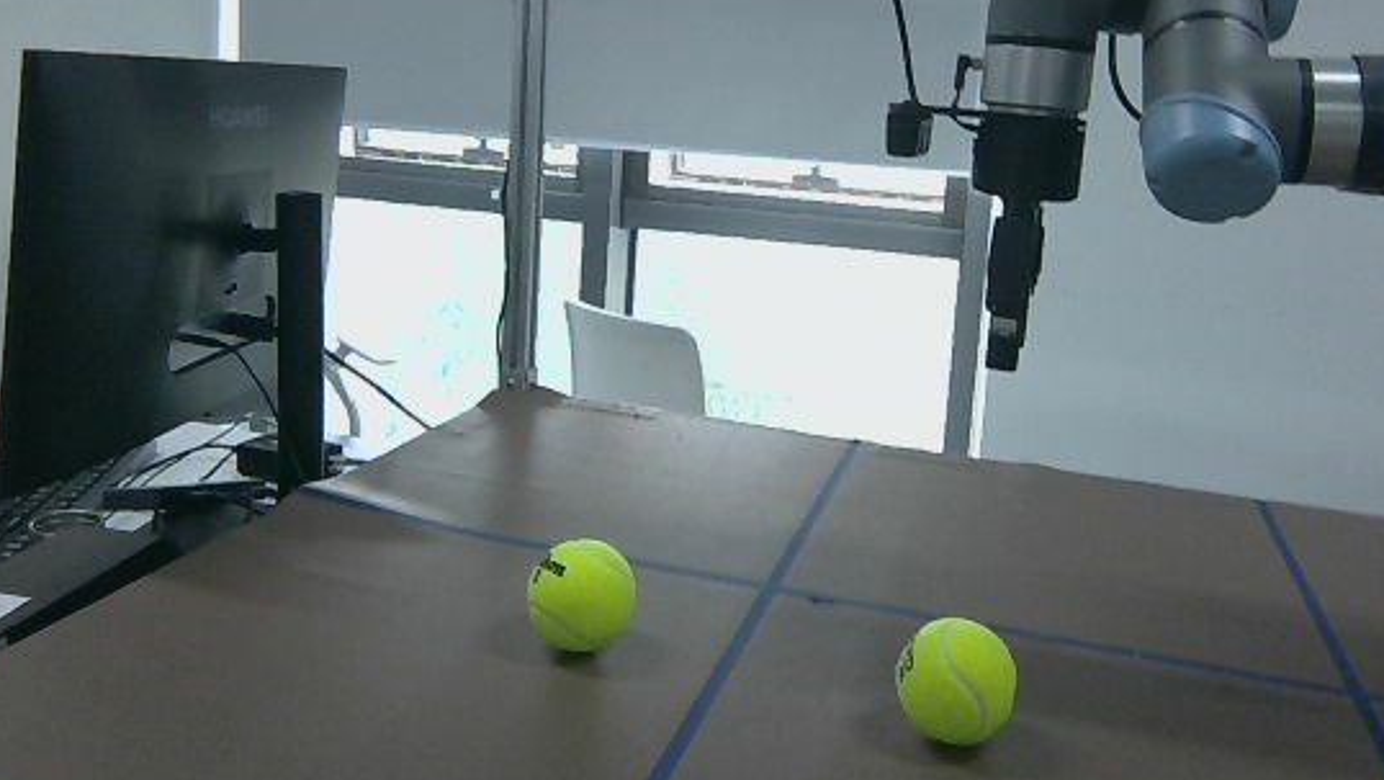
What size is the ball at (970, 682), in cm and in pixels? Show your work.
Actual size ≈ 6.5 cm
Edge pixels: (896, 682), (1014, 682)
Size in pixels = 1014 - 896 = 118 px
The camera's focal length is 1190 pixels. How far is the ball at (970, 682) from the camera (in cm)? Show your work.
Depth = focal length * actual size / size in pixels = 1190 * 6.5 / 118 = 65.6 cm
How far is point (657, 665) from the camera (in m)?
0.74
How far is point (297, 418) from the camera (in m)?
1.08
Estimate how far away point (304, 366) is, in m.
1.08
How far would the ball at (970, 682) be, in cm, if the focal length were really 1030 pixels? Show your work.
Depth = focal length * actual size / size in pixels = 1030 * 6.5 / 118 = 56.7 cm
